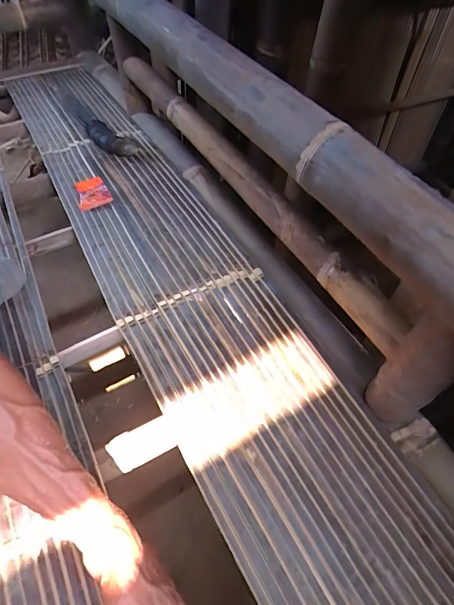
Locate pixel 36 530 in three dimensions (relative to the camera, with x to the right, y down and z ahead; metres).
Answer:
(-0.189, 0.226, 0.367)

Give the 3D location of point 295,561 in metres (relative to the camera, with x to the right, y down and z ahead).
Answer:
(0.065, 0.248, 0.355)

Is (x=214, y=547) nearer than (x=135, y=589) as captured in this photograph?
No

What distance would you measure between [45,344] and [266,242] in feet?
1.15

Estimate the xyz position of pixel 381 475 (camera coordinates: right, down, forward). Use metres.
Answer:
(0.166, 0.186, 0.397)

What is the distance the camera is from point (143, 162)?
28.35 inches

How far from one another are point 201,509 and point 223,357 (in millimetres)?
383

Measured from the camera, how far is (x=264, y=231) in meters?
0.59

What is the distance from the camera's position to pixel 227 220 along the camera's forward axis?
62.5cm

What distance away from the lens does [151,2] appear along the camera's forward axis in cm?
53.6

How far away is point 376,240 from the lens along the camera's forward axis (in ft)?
1.02

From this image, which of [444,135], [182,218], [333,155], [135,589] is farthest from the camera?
[444,135]

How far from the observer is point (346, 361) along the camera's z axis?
0.47 m

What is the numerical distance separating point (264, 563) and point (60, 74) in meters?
1.15

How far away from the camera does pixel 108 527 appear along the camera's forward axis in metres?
0.30

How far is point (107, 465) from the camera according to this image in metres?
0.42

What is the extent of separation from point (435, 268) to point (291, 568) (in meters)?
0.30

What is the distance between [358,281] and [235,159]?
0.27m

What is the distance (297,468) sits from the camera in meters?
0.40

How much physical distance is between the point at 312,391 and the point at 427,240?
0.23 m

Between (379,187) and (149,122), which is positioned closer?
(379,187)

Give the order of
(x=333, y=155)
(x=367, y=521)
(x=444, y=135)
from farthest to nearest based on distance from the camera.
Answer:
(x=444, y=135) > (x=367, y=521) > (x=333, y=155)

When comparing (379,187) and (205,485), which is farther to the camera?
(205,485)
